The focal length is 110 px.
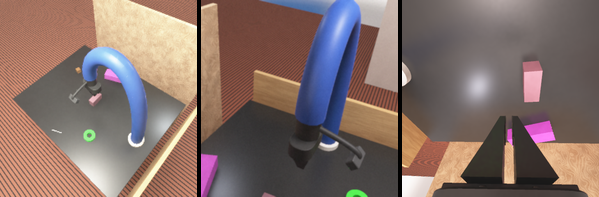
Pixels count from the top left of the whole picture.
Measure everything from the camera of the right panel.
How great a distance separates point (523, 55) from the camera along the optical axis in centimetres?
24.8

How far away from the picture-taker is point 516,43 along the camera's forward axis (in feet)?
0.76

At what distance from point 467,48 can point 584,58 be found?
261 millimetres

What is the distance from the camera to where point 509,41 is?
9.08 inches

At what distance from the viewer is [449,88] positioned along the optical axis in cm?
33.2

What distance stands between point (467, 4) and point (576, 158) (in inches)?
30.49

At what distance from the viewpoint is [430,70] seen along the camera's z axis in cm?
29.6

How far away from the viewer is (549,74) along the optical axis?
271 millimetres

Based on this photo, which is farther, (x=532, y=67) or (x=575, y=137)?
(x=575, y=137)

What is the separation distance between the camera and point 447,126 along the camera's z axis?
0.47m

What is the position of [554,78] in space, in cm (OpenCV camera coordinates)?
(13.7, -5.1, 27.8)

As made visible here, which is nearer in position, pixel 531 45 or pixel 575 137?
pixel 531 45

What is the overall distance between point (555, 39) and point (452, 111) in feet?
1.23

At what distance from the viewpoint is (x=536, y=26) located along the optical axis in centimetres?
20.9

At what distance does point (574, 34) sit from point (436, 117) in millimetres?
487

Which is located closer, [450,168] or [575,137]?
[575,137]

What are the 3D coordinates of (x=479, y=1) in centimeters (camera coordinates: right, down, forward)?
(-3.6, -16.7, 19.3)

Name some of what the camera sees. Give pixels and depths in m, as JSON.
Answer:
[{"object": "block", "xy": [531, 81], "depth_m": 0.235}]
